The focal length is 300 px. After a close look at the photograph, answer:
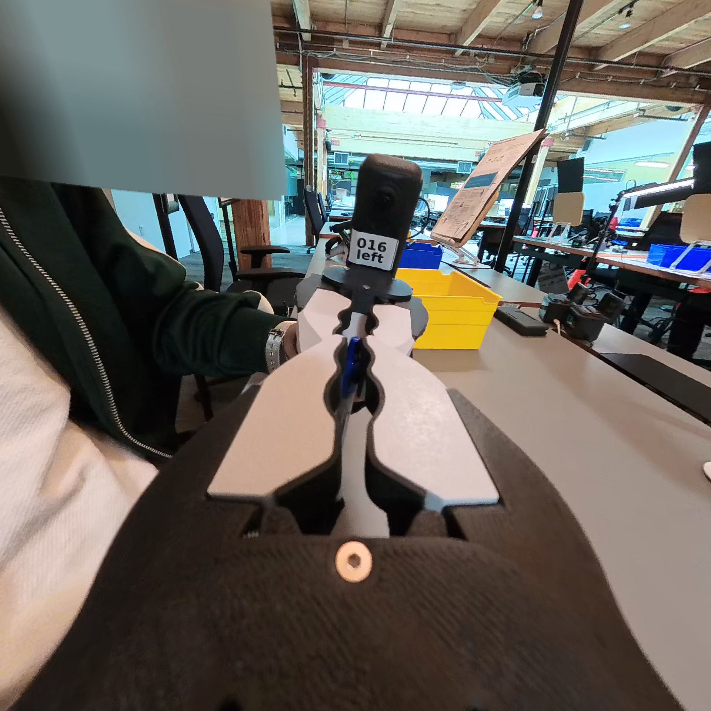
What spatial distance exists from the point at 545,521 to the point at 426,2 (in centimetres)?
625.7

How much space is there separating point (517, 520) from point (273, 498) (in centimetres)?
5.1

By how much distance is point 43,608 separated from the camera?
0.175 metres

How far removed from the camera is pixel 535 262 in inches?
120.74

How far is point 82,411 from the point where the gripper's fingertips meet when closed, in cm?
26.4

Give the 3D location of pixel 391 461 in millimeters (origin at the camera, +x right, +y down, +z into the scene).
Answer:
(9, 26, 73)

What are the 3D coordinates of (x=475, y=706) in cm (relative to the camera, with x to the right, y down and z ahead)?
(1.5, 4.4, 3.8)

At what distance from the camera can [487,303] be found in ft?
1.631

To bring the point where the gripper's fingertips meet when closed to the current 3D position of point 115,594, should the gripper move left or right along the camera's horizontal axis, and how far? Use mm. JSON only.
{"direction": "left", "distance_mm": 39}

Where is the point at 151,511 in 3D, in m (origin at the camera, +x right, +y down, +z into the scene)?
(-0.042, 0.032, 0.061)

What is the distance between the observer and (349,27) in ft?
14.844

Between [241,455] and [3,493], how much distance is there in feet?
0.724

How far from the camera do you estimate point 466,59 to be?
478.8 centimetres

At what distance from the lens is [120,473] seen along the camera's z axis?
0.254 meters

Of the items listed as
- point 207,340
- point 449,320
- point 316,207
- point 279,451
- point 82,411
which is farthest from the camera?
point 316,207

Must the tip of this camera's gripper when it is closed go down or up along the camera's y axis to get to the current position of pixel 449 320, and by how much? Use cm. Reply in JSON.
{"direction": "up", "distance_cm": 5.3}

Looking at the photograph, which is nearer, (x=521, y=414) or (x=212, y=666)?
(x=212, y=666)

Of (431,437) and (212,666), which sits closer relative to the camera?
(212,666)

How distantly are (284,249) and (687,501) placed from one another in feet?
5.129

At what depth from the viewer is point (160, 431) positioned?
332mm

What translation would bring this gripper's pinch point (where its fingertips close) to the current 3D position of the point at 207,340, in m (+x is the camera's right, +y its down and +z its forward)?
(-0.175, -0.011, 0.209)

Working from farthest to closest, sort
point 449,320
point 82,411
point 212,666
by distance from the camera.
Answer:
point 449,320 → point 82,411 → point 212,666

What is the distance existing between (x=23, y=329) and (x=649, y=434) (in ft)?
2.047

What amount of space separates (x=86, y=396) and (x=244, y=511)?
26.9 cm

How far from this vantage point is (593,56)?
486.7cm

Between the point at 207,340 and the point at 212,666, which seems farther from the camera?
the point at 207,340

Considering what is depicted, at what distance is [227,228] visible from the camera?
1576 mm
